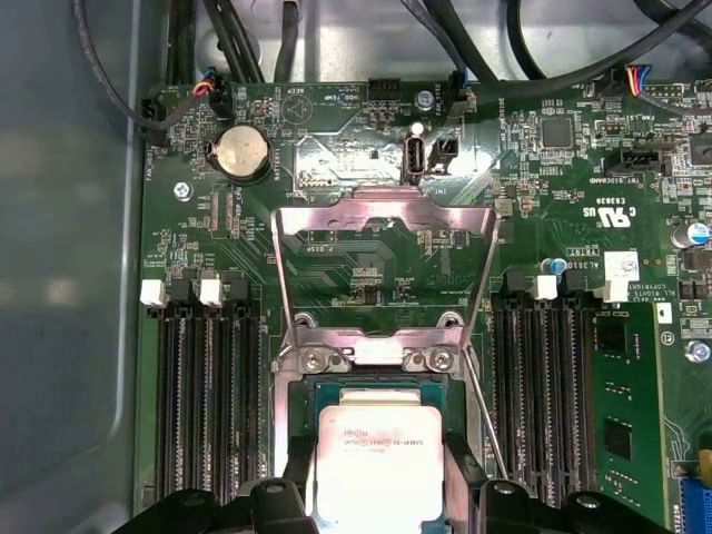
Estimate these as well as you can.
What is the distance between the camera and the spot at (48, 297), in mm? I'd estimate 123 mm.
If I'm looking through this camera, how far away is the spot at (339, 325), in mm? Depth: 166 mm.
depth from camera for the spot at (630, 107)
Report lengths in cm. Roughly 17.4 cm from the viewpoint.
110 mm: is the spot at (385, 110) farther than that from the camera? yes
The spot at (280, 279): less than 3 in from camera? no
